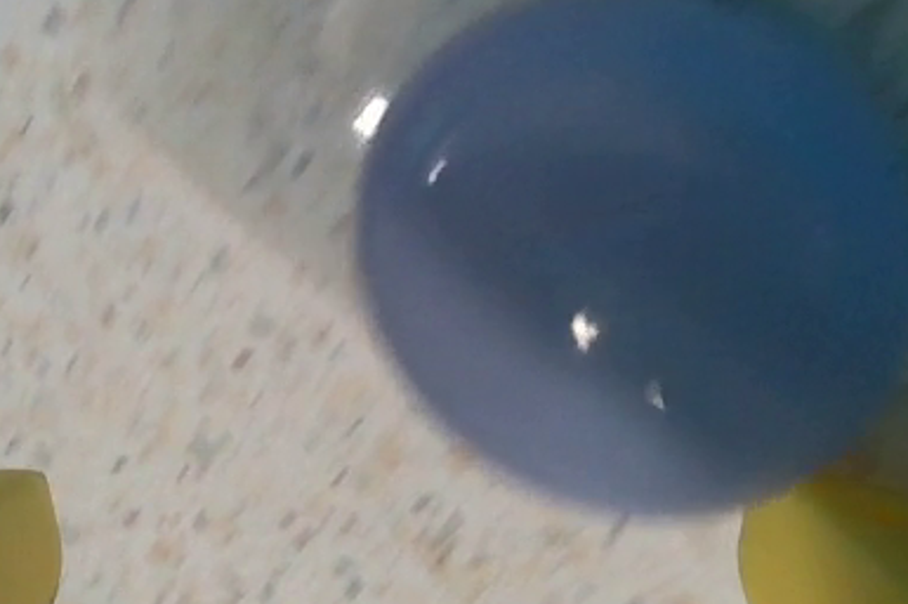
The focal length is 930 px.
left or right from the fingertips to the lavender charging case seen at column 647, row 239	right
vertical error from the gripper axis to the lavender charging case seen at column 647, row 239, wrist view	3.2cm up
